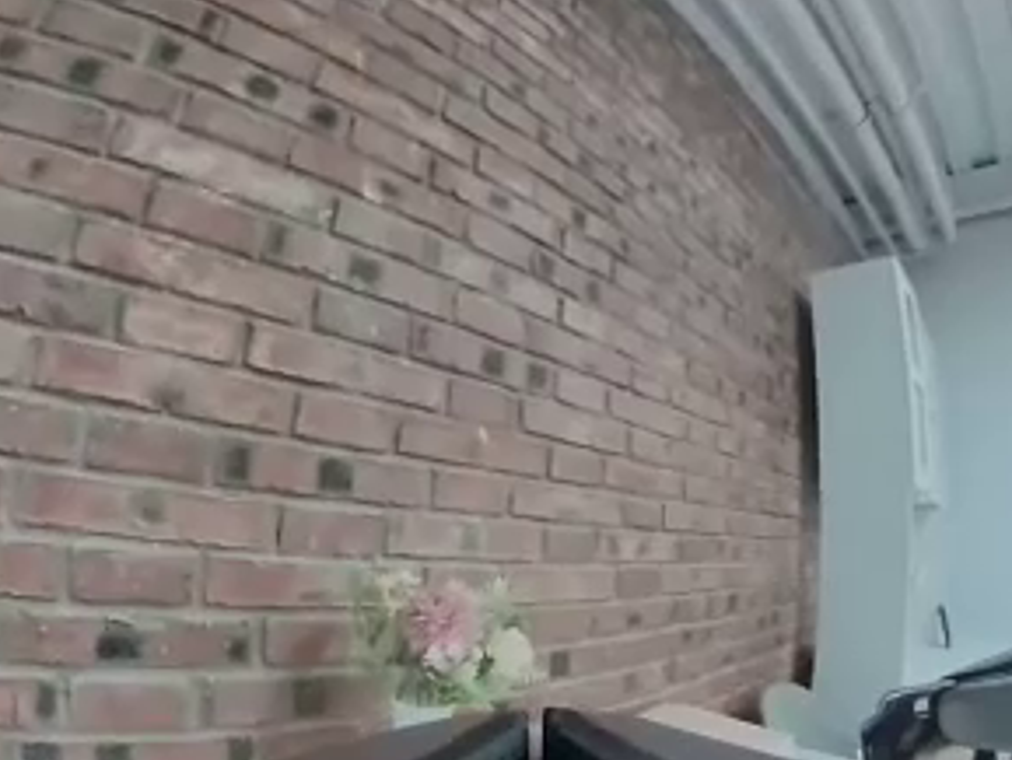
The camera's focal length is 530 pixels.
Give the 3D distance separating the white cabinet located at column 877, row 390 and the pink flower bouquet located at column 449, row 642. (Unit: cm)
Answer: 144.6
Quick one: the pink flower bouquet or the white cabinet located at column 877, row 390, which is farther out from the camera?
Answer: white cabinet
